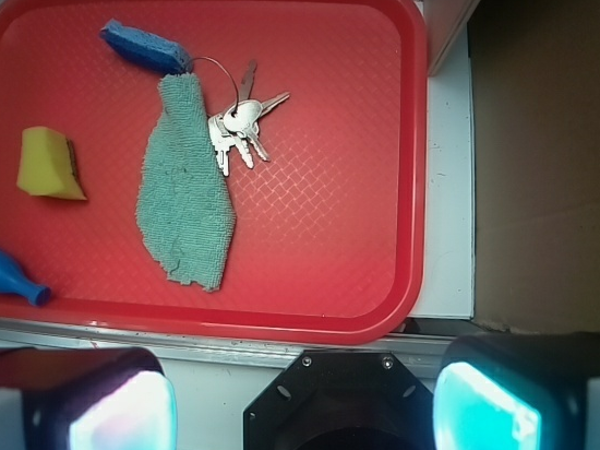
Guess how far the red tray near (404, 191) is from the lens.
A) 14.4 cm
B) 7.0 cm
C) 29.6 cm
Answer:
C
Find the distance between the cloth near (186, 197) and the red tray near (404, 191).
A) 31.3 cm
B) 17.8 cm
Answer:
B
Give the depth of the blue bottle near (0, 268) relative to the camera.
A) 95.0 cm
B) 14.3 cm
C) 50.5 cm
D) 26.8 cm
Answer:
D
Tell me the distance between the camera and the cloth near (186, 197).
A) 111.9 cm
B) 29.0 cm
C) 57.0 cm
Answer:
B
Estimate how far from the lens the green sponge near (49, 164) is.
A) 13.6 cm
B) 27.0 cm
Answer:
B
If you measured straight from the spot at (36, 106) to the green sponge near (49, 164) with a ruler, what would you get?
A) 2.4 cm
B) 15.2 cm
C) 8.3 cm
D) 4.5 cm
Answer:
C
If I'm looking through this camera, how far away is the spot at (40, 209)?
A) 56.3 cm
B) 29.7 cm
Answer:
B
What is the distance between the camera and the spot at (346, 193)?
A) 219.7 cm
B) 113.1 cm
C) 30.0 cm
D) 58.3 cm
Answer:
C
